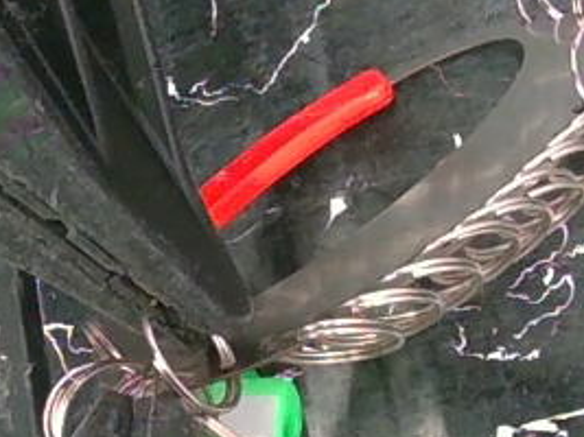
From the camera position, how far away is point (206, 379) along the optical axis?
154mm

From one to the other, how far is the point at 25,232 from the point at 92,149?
15 millimetres

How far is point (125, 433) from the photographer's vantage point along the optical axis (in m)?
0.117

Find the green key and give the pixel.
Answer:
(259, 422)

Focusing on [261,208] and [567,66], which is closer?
[567,66]

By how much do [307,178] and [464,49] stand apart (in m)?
0.050

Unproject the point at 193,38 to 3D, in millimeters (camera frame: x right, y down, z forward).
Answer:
(-28, -50, 269)

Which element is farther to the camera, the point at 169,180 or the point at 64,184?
the point at 169,180

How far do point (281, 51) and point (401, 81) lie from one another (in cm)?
3.5

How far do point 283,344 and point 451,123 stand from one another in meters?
0.101

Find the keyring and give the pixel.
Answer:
[482, 239]

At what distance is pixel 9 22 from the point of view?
0.456 ft

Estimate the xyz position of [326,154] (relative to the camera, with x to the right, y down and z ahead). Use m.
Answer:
(0.008, -0.016, 0.250)

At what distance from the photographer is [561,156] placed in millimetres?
171

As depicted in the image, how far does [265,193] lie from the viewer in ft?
0.840

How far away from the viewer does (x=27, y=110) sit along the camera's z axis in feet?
0.401

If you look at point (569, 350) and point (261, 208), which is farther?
point (261, 208)

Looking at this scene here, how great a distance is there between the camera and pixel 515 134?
0.174m

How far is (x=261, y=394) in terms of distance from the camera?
17.3 centimetres
